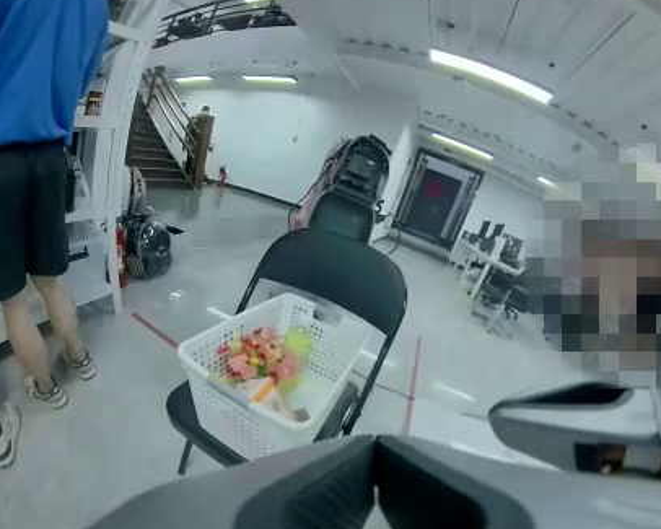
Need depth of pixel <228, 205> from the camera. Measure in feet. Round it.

~13 ft

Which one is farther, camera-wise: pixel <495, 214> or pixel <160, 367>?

pixel <495, 214>

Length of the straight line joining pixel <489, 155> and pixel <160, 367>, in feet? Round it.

~17 ft

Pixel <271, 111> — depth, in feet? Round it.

~15 ft

